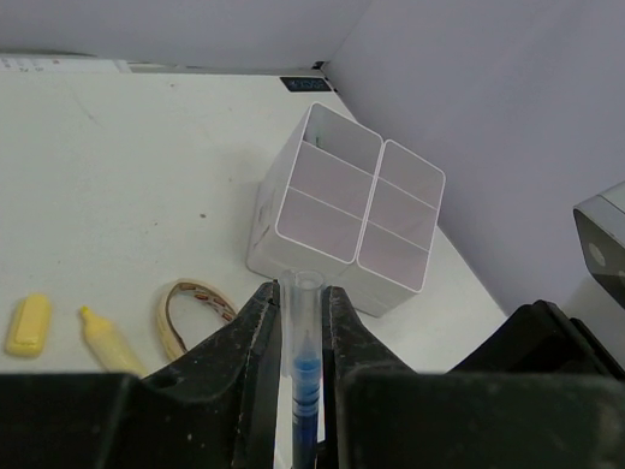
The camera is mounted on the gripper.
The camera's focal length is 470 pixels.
What's the z-distance of the spot at pixel 95,355 from the camera?
A: 377 mm
B: 224 mm
A
What is the distance between the spot at pixel 280,429 and the spot at pixel 531,328, measured point to point?
A: 458 mm
B: 299 mm
C: 703 mm
B
Estimate the real-world distance between the spot at pixel 239,79 and the spot at pixel 272,318.
A: 1334 mm
B: 452 mm
C: 930 mm
D: 648 mm
D
How far into the scene is the spot at pixel 239,79, counting from the camera?
A: 324 mm
B: 703 mm
B
What is the depth value of the spot at pixel 272,318?
A: 378 mm
B: 694 mm
C: 206 mm
D: 113 mm
D
Distance from camera: which is greater, the spot at pixel 462,433 or the spot at pixel 531,328?
A: the spot at pixel 531,328
B: the spot at pixel 462,433
A
Checking: how far is the spot at pixel 375,102 from my camera right now?
A: 1839 mm
B: 396 mm
C: 853 mm
D: 3962 mm
C
